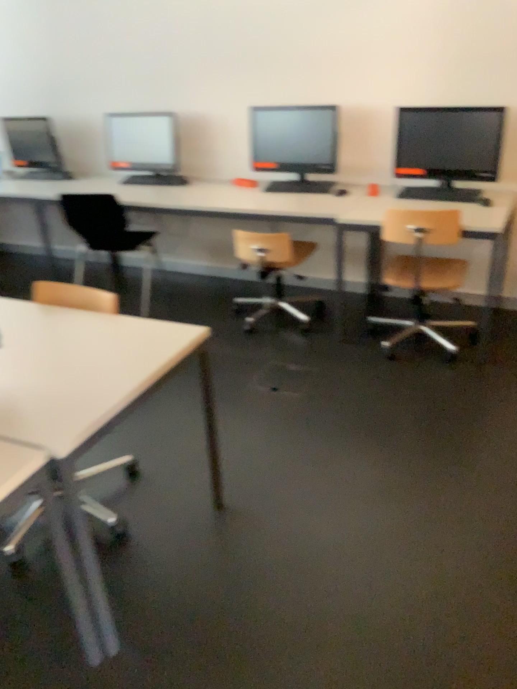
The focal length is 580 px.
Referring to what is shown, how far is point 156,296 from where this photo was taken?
4.18 metres

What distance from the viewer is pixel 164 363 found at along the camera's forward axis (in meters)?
1.73

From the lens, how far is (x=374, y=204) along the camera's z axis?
310cm

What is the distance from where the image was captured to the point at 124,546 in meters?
2.02

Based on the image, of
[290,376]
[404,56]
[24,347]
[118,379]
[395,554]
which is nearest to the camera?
[118,379]

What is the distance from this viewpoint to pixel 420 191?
331 centimetres

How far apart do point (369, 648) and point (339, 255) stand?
276cm

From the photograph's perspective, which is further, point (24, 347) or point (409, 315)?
point (409, 315)

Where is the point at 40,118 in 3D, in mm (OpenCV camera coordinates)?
(-1671, -1684, 4477)

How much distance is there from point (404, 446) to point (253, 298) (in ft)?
5.87

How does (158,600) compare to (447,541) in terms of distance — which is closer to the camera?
(158,600)

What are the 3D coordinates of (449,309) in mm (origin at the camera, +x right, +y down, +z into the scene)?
(1219, -174, 3682)

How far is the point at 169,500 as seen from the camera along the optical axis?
2229mm

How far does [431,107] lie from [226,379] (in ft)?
6.32

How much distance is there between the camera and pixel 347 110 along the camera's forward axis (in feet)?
11.9

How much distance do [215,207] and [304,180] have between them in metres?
0.70

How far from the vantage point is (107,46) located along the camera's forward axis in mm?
4090

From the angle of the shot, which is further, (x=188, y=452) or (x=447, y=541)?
(x=188, y=452)

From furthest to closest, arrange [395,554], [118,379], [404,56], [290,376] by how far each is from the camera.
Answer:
[404,56]
[290,376]
[395,554]
[118,379]

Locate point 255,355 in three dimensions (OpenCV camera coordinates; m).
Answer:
(-0.01, 0.10, 3.31)

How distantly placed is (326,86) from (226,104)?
70 centimetres

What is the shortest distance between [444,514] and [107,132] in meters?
3.48

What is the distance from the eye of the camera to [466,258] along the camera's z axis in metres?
3.18
